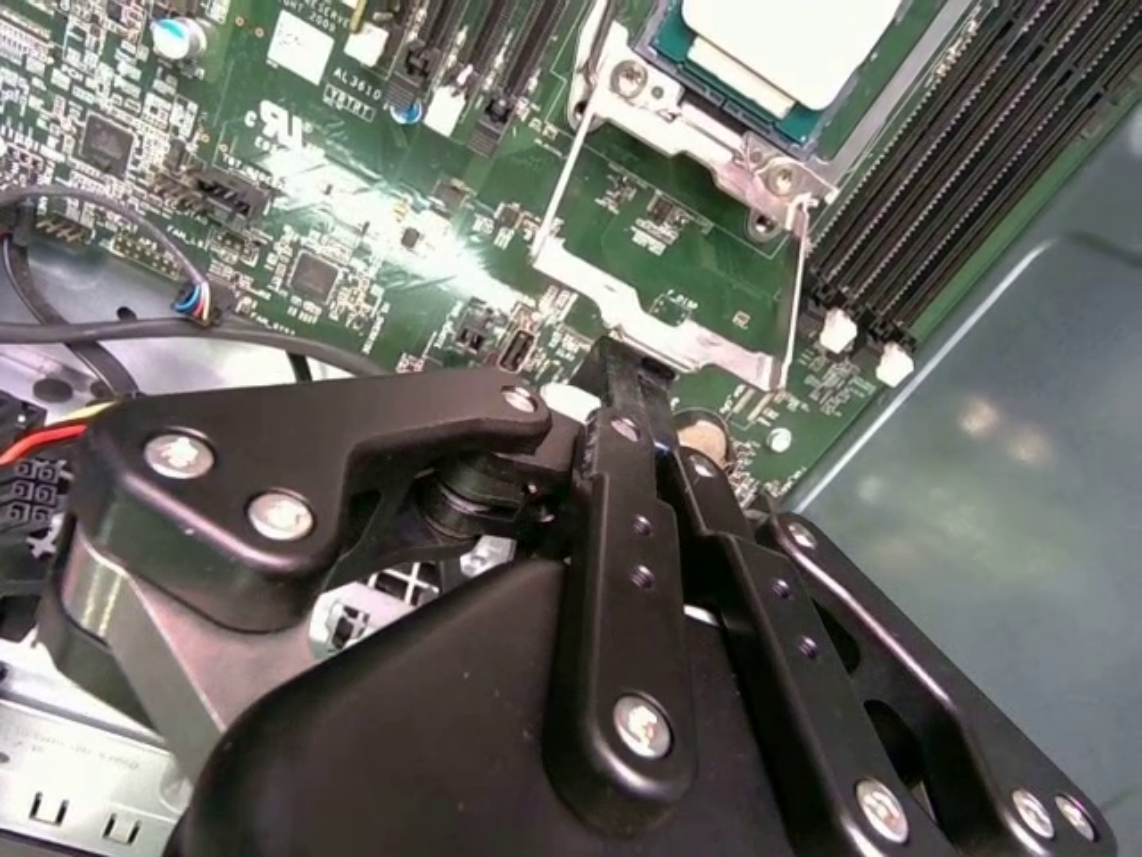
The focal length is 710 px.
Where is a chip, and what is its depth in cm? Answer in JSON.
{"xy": [104, 147], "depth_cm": 17.8}
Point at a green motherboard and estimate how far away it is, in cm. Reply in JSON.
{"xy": [375, 231], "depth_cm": 19.1}
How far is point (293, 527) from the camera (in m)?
0.068
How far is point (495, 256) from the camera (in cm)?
19.4
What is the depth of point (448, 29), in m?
0.162
